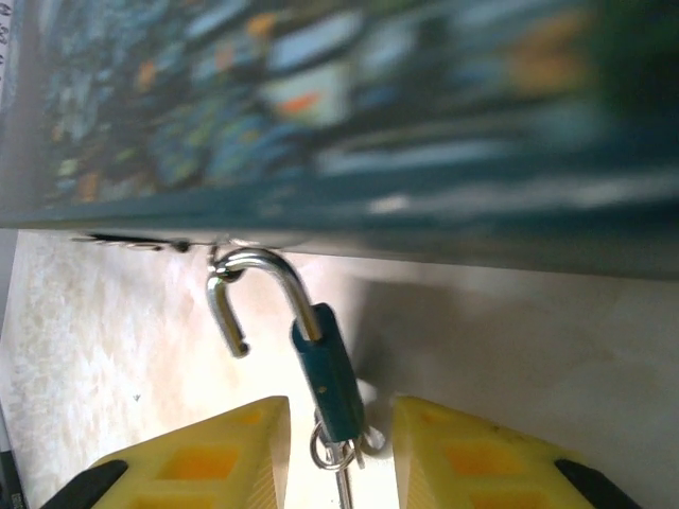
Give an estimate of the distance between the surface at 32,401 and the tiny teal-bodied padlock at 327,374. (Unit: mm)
about 416 mm

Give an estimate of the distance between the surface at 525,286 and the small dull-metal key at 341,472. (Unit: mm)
about 71 mm

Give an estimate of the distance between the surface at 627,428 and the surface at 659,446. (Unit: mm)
about 5 mm

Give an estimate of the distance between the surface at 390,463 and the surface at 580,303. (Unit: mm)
about 60 mm

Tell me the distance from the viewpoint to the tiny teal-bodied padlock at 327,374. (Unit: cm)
about 9.0 cm

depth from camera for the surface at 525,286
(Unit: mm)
about 86 mm

